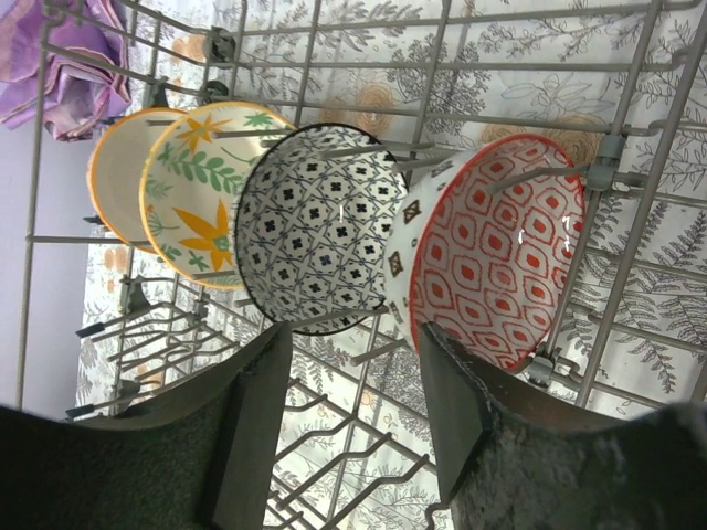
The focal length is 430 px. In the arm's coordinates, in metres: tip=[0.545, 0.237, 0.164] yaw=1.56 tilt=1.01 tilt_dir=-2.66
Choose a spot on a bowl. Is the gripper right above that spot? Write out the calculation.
Bowl: at (512, 258)
Where the gripper would land: (398, 315)
Error right in the picture ~ 0.018 m
Error up in the picture ~ 0.022 m
Picture right, in the arm's axes = (cos(yaw), sin(yaw)) = (cos(1.56), sin(1.56)) = (0.011, 1.000)
Picture up, in the arm's axes = (-sin(yaw), cos(yaw)) = (-1.000, 0.011)
Move = error right * picture right + error up * picture up = 0.018 * (0.011, 1.000) + 0.022 * (-1.000, 0.011) = (-0.022, 0.018) m
Goal = tip + move = (0.545, 0.237) + (-0.022, 0.018) = (0.523, 0.255) m
Length of the move = sqrt((-0.022)**2 + 0.018**2) = 0.028 m
Lined up (within 0.02 m)? 0.028 >= 0.02, so no
